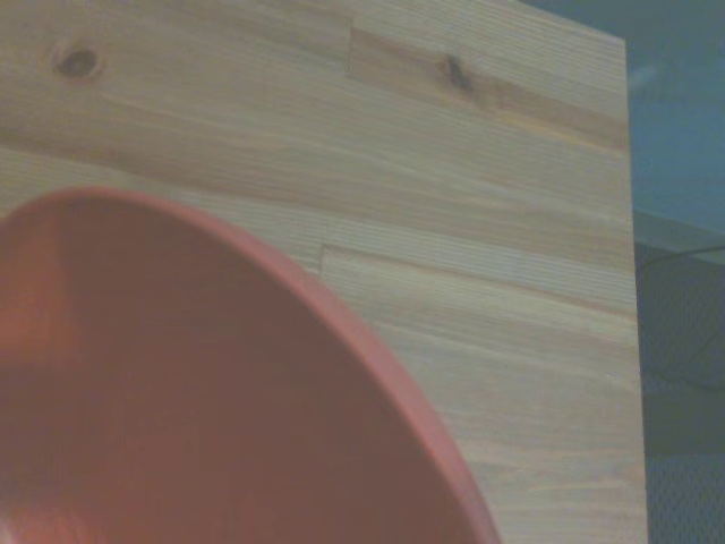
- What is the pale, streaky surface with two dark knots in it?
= A wooden board or tabletop
- At what distance from the camera does the plate located at (194, 396) appear in centimeters?
= 21.0
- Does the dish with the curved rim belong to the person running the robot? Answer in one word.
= Unknown
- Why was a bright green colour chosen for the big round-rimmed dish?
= It's reddish-orange, not green
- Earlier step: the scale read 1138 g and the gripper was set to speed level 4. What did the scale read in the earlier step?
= 1138 g
- From where the camera stands, is point (224, 435) or point (207, 83) closer?
= point (224, 435)
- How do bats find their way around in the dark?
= Many bats use echolocation, making calls and listening for the echoes.
